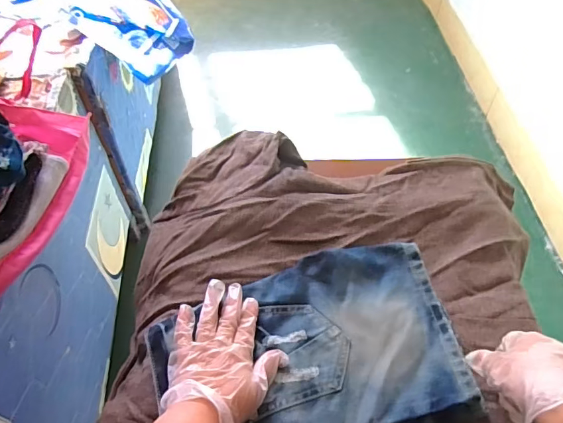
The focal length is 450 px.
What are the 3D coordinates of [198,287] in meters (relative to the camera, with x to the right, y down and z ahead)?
(-0.114, 0.105, 0.602)

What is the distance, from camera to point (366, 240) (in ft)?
2.18

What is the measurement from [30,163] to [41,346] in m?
0.26

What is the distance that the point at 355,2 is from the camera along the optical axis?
2.02 meters

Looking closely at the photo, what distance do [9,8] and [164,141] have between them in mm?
535

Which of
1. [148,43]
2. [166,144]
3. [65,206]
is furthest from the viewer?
[166,144]

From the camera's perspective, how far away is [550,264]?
1129 mm

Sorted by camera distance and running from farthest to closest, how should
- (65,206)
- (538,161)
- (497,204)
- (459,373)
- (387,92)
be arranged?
(387,92)
(538,161)
(497,204)
(65,206)
(459,373)

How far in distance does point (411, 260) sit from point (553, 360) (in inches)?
9.54

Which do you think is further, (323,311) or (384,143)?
(384,143)

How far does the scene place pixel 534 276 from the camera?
44.42 inches

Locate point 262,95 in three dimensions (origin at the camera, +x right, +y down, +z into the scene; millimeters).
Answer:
(-71, -411, 1654)

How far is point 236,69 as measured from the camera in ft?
5.75

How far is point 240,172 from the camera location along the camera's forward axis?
71.8 cm

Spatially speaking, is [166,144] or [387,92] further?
[387,92]

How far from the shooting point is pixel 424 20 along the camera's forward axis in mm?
1867

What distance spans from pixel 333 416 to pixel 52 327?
1.474 feet

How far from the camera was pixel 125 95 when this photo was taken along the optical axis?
110.3 cm

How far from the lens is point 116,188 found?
3.428 feet

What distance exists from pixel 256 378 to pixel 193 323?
107 millimetres

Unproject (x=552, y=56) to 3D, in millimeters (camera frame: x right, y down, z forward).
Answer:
(672, -382, 1204)

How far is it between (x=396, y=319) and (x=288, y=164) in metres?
0.33
